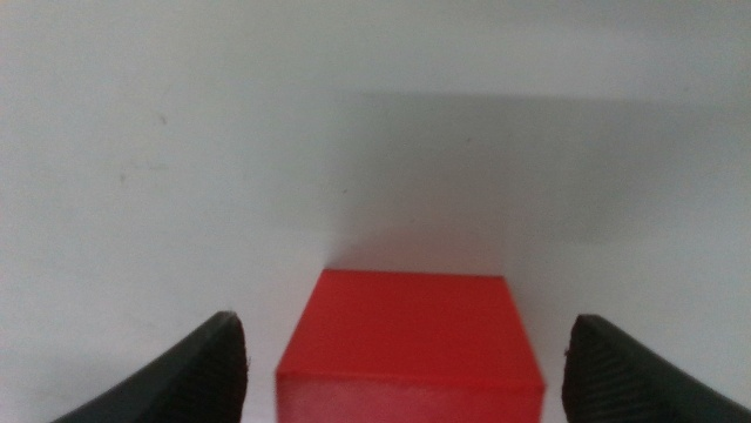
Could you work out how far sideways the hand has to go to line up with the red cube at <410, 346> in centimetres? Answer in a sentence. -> The lateral offset of the red cube at <410, 346> from the gripper fingertips is 0.1 cm right.
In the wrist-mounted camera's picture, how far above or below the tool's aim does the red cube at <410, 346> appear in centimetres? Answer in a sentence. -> In the end effector frame, the vertical misalignment between the approach axis and the red cube at <410, 346> is 0.1 cm up.
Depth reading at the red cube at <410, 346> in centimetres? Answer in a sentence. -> In this image, the depth of the red cube at <410, 346> is roughly 11.9 cm.
